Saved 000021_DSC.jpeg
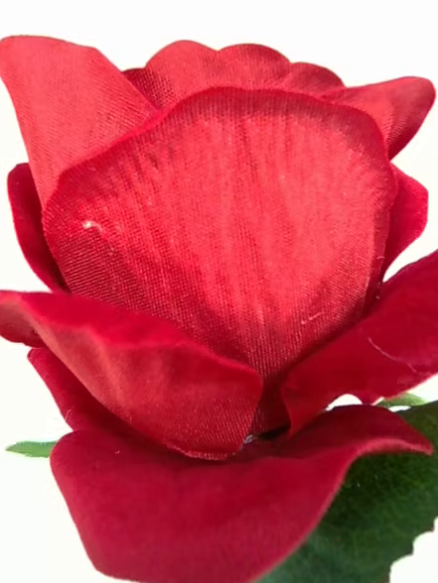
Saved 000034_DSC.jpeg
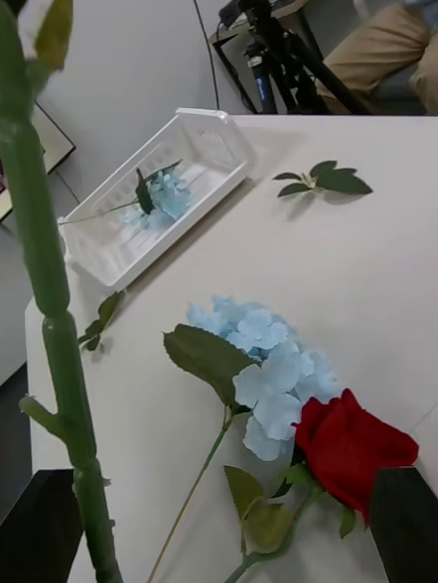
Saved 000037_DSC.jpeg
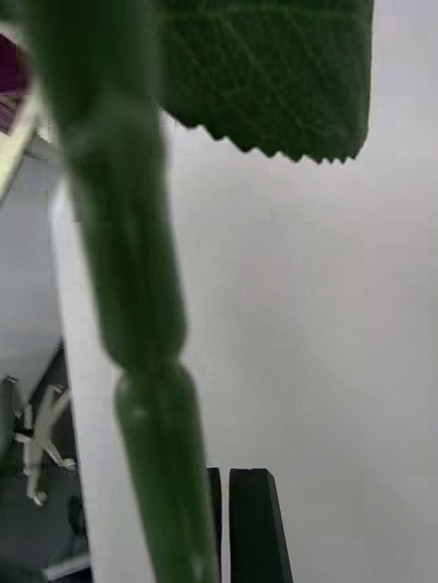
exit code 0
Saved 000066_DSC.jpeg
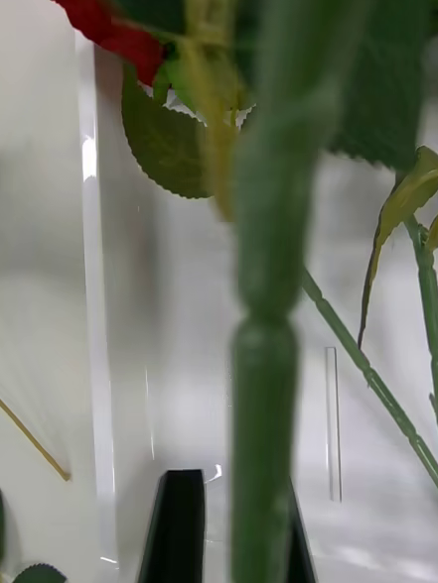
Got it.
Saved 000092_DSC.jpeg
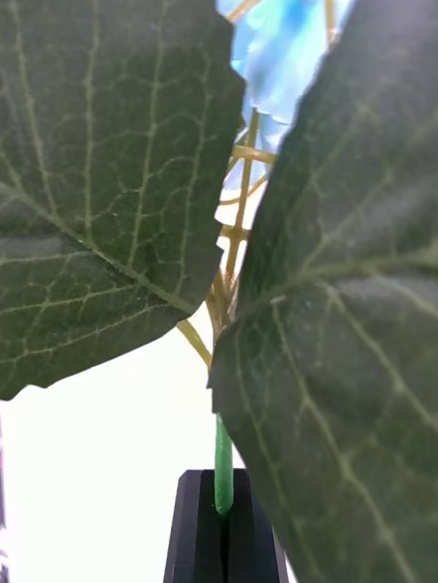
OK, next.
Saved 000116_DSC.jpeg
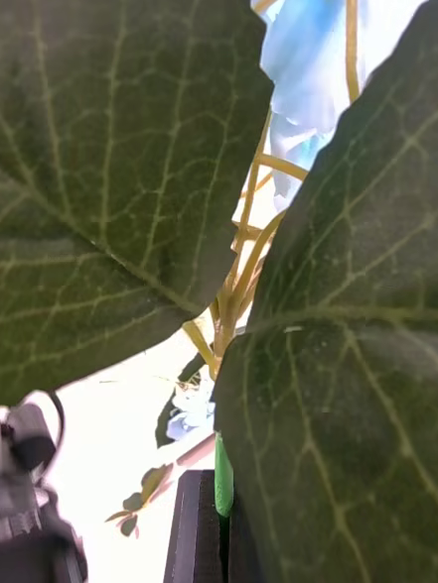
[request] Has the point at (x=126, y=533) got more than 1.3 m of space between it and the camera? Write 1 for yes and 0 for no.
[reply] 0
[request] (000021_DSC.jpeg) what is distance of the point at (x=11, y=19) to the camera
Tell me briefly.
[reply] The point at (x=11, y=19) sits about 0.190 m away.
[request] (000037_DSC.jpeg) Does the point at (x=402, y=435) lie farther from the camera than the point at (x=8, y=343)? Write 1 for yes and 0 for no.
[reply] 0
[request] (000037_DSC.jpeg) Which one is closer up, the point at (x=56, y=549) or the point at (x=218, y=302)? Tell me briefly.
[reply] The point at (x=218, y=302) is closest.
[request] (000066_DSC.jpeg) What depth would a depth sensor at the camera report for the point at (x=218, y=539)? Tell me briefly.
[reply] It's roughly 0.218 m from the lens.
